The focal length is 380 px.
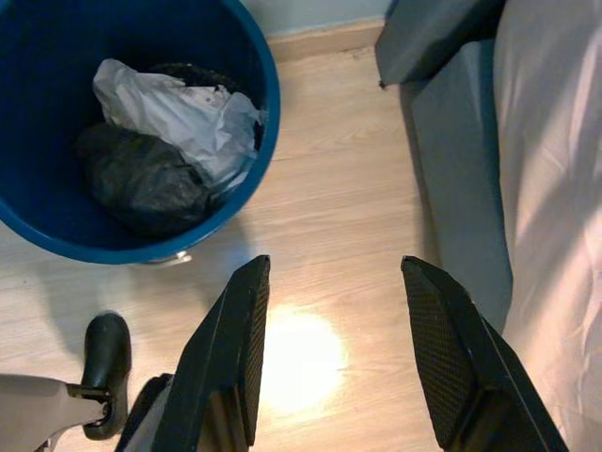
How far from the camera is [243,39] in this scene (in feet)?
1.38

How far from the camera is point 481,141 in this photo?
43.1 centimetres

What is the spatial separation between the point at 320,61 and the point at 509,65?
0.39m

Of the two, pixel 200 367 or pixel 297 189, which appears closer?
pixel 200 367

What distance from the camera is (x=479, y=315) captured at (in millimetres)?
78

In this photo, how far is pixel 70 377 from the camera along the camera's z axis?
0.58 meters

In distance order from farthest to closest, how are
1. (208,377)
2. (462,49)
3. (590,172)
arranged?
(462,49) > (590,172) > (208,377)

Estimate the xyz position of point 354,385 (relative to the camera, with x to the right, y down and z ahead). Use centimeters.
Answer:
(8.6, 27.4, 62.8)

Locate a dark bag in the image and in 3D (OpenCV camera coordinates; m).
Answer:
[141,180], at (-0.202, -0.051, 0.472)

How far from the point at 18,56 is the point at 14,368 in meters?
0.45

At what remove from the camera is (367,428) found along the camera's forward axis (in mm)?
623

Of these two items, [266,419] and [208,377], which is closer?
[208,377]

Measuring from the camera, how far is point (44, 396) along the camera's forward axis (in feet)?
1.34

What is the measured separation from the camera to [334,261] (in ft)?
2.11

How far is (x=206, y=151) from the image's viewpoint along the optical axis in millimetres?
489

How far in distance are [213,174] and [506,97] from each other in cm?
34.4

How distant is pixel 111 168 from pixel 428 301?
49.1cm

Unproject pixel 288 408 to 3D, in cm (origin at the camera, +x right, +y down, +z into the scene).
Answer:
(-2.3, 30.5, 61.6)
